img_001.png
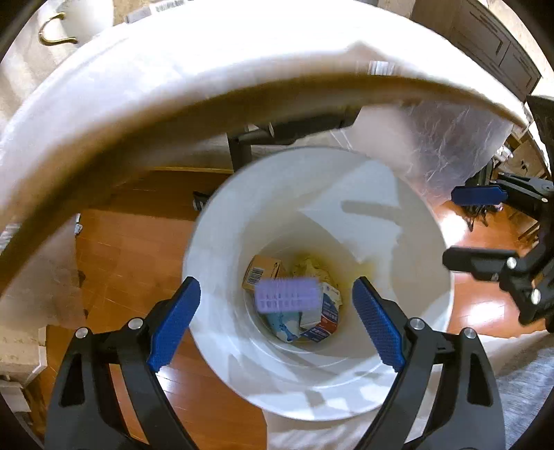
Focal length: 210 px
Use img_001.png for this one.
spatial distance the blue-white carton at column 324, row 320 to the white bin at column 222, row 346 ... 18.7 centimeters
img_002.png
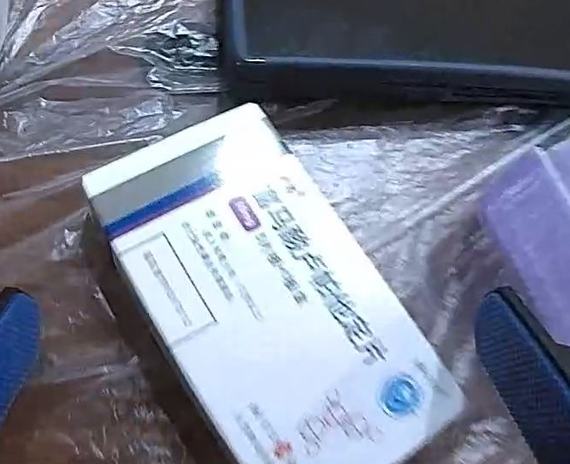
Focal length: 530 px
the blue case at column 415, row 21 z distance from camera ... 17.0 centimeters
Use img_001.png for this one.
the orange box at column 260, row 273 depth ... 32.1 centimeters
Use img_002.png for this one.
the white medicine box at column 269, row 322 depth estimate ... 12.4 centimeters
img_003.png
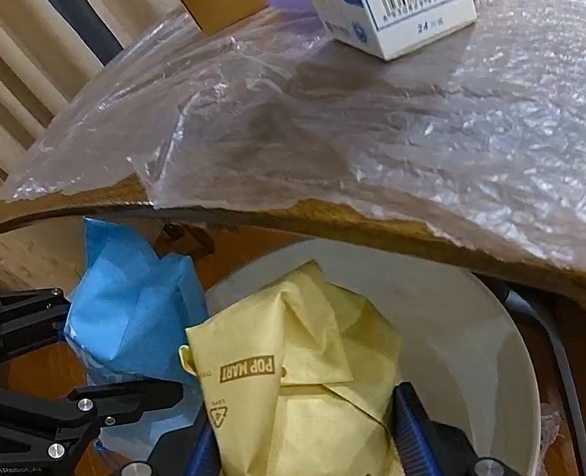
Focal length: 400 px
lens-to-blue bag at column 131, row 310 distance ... 16.8 centimeters
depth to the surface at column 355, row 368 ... 10.5 centimeters
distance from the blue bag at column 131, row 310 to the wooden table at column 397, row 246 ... 13.0 centimeters
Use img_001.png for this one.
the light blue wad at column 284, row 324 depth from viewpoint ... 32.8 centimeters
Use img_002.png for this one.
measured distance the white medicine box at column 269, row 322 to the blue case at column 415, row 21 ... 11.5 centimeters
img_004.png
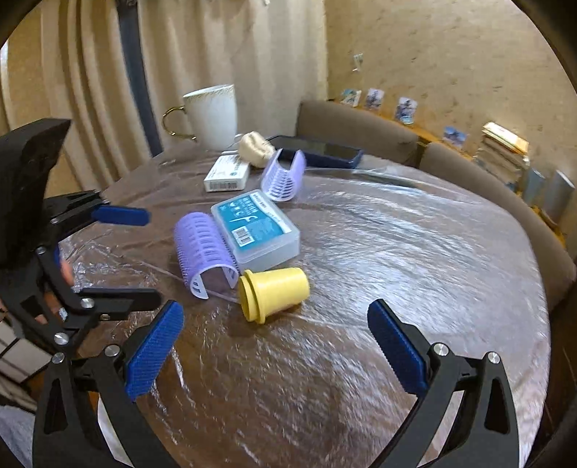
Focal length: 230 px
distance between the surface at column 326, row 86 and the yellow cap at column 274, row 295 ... 187.0 centimeters
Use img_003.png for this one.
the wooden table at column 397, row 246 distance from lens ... 8.5 centimeters
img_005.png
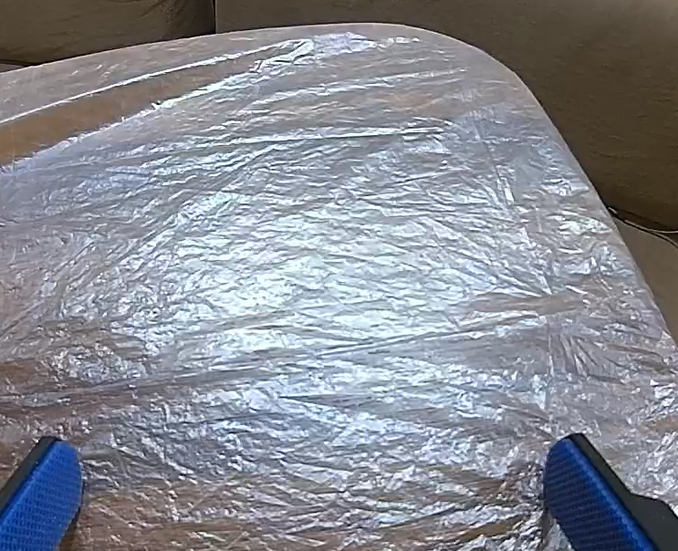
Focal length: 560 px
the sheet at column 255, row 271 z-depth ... 14.1 centimeters
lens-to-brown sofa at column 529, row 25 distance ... 71.0 centimeters
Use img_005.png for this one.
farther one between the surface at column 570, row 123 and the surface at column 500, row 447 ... The surface at column 570, row 123
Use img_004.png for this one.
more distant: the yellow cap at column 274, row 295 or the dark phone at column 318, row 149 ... The dark phone
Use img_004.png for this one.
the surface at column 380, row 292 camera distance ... 15.9 centimeters
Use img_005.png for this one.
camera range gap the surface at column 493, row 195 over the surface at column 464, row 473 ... 5.3 centimeters
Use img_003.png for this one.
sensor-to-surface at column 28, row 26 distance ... 95.4 centimeters
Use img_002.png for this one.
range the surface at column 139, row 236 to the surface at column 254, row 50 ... 6.8 centimeters
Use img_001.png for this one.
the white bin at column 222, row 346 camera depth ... 19.2 centimeters
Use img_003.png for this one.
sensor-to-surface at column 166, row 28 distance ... 36.9 centimeters
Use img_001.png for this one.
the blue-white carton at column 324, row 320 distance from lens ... 31.8 centimeters
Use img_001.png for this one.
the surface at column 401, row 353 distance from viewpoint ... 5.5 centimeters
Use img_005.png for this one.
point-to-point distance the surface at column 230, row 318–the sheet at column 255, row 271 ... 1.6 centimeters
